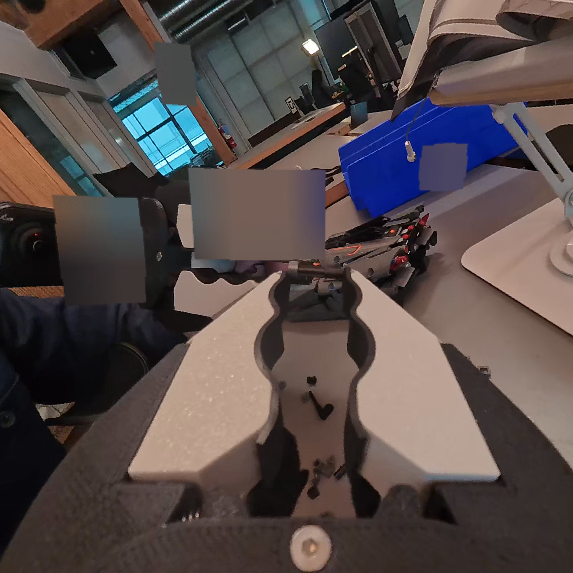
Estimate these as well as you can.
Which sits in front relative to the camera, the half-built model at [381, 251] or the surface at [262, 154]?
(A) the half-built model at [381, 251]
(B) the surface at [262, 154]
(A) the half-built model at [381, 251]

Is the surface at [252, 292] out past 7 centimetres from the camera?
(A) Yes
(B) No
(A) Yes

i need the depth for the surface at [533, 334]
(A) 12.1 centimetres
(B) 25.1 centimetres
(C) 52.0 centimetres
(B) 25.1 centimetres

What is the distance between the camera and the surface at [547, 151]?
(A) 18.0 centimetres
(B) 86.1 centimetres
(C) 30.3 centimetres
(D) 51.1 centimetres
(C) 30.3 centimetres

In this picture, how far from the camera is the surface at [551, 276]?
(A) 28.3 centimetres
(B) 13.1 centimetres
(A) 28.3 centimetres

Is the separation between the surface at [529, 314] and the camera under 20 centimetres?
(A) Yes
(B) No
(B) No

